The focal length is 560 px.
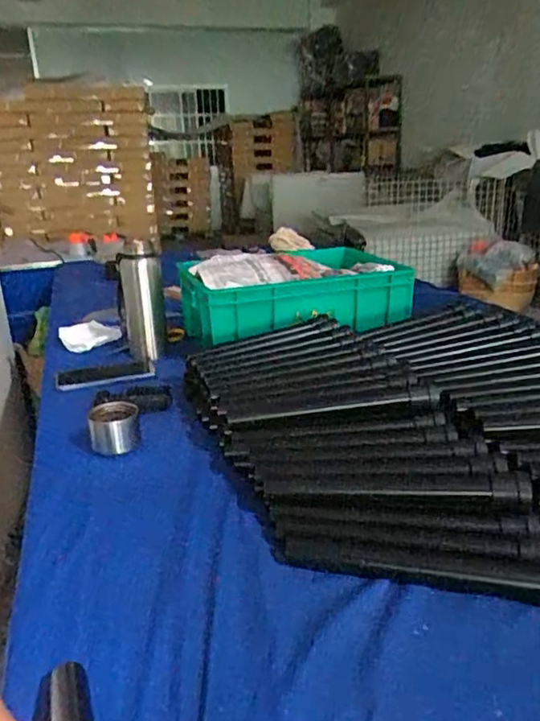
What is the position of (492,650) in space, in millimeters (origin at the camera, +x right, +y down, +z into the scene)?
(162, 212, 411)

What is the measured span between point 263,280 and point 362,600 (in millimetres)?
641

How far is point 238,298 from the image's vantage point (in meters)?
0.928

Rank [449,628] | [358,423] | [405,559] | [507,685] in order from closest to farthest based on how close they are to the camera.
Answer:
[507,685]
[449,628]
[405,559]
[358,423]

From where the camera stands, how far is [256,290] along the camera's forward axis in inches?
36.86

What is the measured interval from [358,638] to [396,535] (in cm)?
10.3

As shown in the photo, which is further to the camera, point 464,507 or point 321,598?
point 464,507

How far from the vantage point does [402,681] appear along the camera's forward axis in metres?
0.400

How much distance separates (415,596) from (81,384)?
628 millimetres

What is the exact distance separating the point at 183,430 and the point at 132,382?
187mm

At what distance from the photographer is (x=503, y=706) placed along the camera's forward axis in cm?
37.1

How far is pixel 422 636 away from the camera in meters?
0.429

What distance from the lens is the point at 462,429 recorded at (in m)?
0.616

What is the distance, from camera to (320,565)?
1.641ft

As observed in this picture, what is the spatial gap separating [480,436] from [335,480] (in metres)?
0.168

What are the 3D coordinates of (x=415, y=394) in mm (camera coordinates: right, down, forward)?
(171, 40, 659)

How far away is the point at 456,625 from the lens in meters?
0.434

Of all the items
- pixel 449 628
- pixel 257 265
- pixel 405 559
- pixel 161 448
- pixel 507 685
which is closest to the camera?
pixel 507 685

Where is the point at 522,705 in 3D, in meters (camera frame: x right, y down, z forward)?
(0.166, 0.227, 0.370)

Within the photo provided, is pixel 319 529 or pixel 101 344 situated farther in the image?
pixel 101 344

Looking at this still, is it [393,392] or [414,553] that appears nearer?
[414,553]

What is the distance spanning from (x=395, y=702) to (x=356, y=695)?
0.089 feet

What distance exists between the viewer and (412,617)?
17.49 inches
